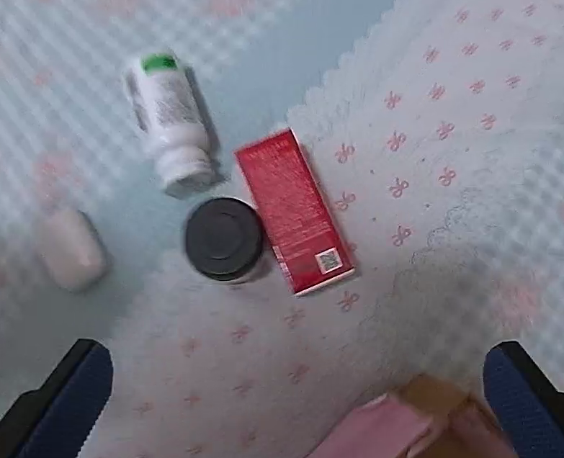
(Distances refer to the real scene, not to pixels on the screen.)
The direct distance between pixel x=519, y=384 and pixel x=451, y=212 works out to 24 cm.
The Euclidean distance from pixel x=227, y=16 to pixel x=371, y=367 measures 30 cm.
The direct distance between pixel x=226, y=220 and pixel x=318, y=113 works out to 12 cm.
